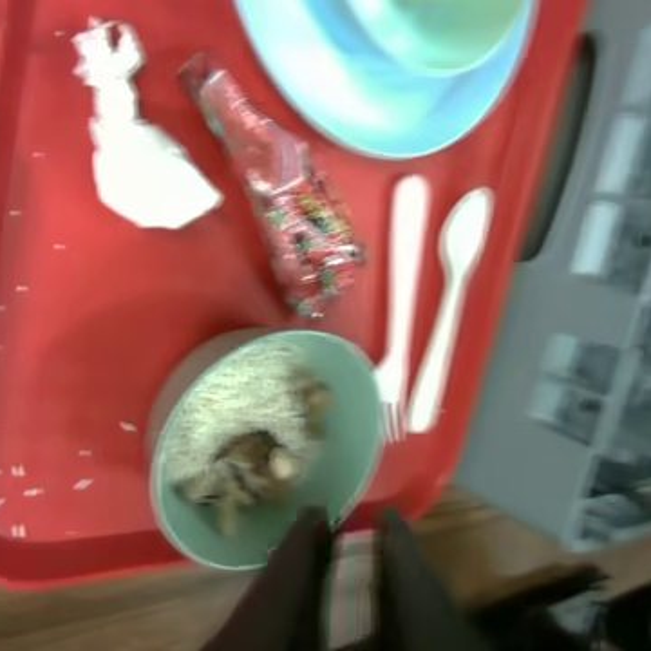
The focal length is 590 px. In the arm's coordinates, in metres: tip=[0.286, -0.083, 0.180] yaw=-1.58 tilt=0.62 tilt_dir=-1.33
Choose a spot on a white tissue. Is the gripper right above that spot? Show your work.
White tissue: pixel (156, 188)
Spot straight below the gripper: (90, 289)
Offset right in the picture: about 0.024 m
Offset up in the picture: about 0.042 m
Picture right, in the arm's axes = (cos(yaw), sin(yaw)) = (cos(-1.58), sin(-1.58)) = (-0.009, -1.000)
Picture up, in the arm's axes = (-sin(yaw), cos(yaw)) = (1.000, -0.009)
Move = offset right * picture right + offset up * picture up = 0.024 * (-0.009, -1.000) + 0.042 * (1.000, -0.009) = (0.042, -0.024) m
Target = tip + move = (0.286, -0.083) + (0.042, -0.024) = (0.328, -0.107) m
Length of the move = sqrt(0.042^2 + (-0.024)^2) = 0.048 m
Lined up (within 0.02 m)? 0.048 >= 0.02, so no
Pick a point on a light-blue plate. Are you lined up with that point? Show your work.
Light-blue plate: pixel (393, 114)
Spot straight below the gripper: (90, 289)
Offset right in the picture: about 0.155 m
Offset up in the picture: about 0.073 m
Picture right, in the arm's axes = (cos(yaw), sin(yaw)) = (cos(-1.58), sin(-1.58)) = (-0.009, -1.000)
Picture up, in the arm's axes = (-sin(yaw), cos(yaw)) = (1.000, -0.009)
Move = offset right * picture right + offset up * picture up = 0.155 * (-0.009, -1.000) + 0.073 * (1.000, -0.009) = (0.072, -0.156) m
Target = tip + move = (0.286, -0.083) + (0.072, -0.156) = (0.358, -0.239) m
Length of the move = sqrt(0.072^2 + (-0.156)^2) = 0.172 m
Lined up (within 0.02 m)? 0.172 >= 0.02, so no
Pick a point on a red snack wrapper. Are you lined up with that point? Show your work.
Red snack wrapper: pixel (301, 208)
Spot straight below the gripper: (90, 289)
Offset right in the picture: about 0.101 m
Offset up in the picture: about 0.028 m
Picture right, in the arm's axes = (cos(yaw), sin(yaw)) = (cos(-1.58), sin(-1.58)) = (-0.009, -1.000)
Picture up, in the arm's axes = (-sin(yaw), cos(yaw)) = (1.000, -0.009)
Move = offset right * picture right + offset up * picture up = 0.101 * (-0.009, -1.000) + 0.028 * (1.000, -0.009) = (0.027, -0.101) m
Target = tip + move = (0.286, -0.083) + (0.027, -0.101) = (0.313, -0.184) m
Length of the move = sqrt(0.027^2 + (-0.101)^2) = 0.105 m
Lined up (within 0.02 m)? 0.105 >= 0.02, so no
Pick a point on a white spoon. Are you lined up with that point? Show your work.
White spoon: pixel (465, 228)
Spot straight below the gripper: (90, 289)
Offset right in the picture: about 0.212 m
Offset up in the picture: about 0.010 m
Picture right, in the arm's axes = (cos(yaw), sin(yaw)) = (cos(-1.58), sin(-1.58)) = (-0.009, -1.000)
Picture up, in the arm's axes = (-sin(yaw), cos(yaw)) = (1.000, -0.009)
Move = offset right * picture right + offset up * picture up = 0.212 * (-0.009, -1.000) + 0.010 * (1.000, -0.009) = (0.008, -0.212) m
Target = tip + move = (0.286, -0.083) + (0.008, -0.212) = (0.294, -0.295) m
Length of the move = sqrt(0.008^2 + (-0.212)^2) = 0.212 m
Lined up (within 0.02 m)? 0.212 >= 0.02, so no
